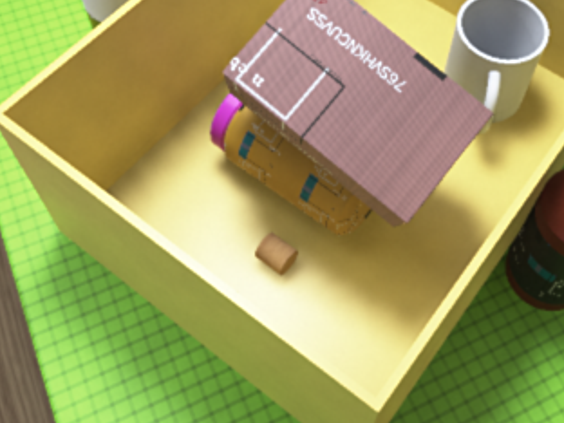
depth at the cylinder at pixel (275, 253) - 62.2 centimeters.
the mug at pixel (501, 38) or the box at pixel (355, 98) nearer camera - The box.
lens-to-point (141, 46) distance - 58.8 centimeters.
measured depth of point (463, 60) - 64.3 centimeters.
